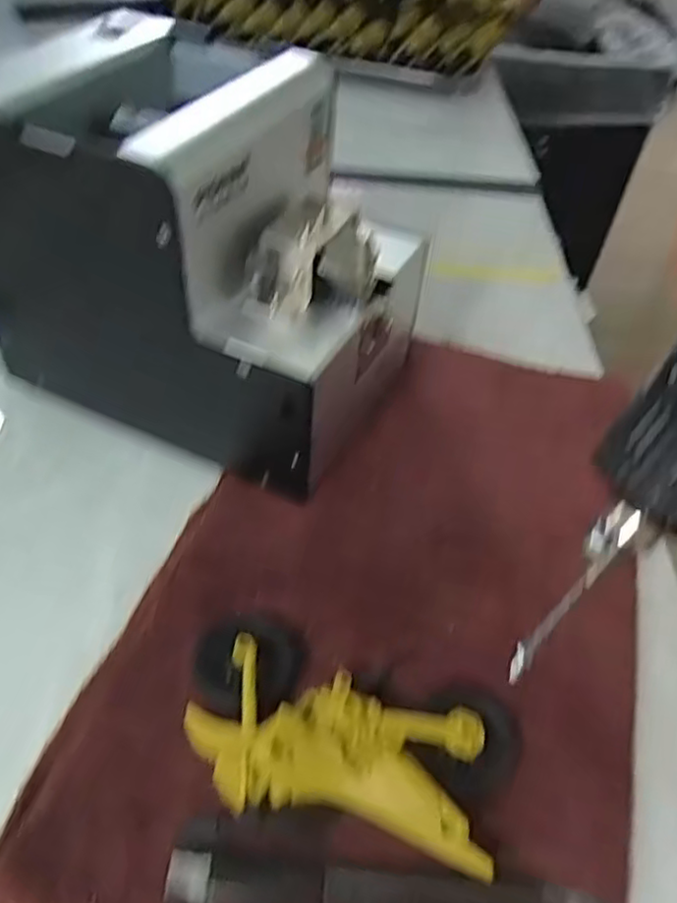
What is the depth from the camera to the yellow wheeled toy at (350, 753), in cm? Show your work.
Opposite edges: (193, 702), (499, 782)
True span across the line of sight: about 11.1 cm
Span in the image = sqrt((499 - 193)^2 + (782 - 702)^2) = 316 px
Focal length: about 670 px
Distance = focal length * true span / span in the image = 670 * 11.1 / 316 = 23.5 cm
